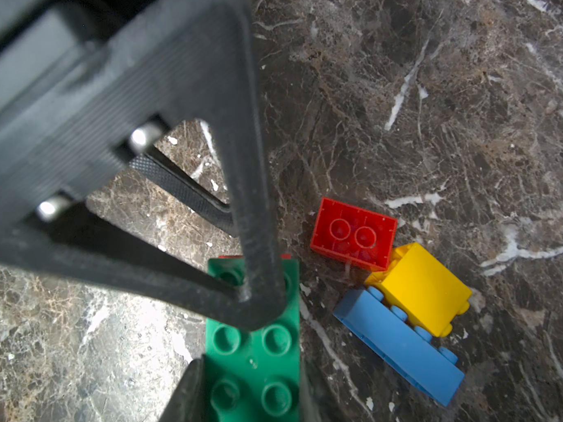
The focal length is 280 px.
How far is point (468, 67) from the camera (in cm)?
21.7
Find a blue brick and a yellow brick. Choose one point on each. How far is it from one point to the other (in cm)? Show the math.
Blue brick: pixel (424, 366), depth ≈ 14.7 cm
Yellow brick: pixel (419, 286), depth ≈ 15.6 cm
Gap across the image ≈ 3.8 cm
Depth gap = 15.6 − 14.7 = 0.9 cm
Total distance = √(gap across the image² + depth gap²) = √(3.8² + 0.9²) = 3.9 cm
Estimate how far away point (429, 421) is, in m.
0.169
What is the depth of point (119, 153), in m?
0.047
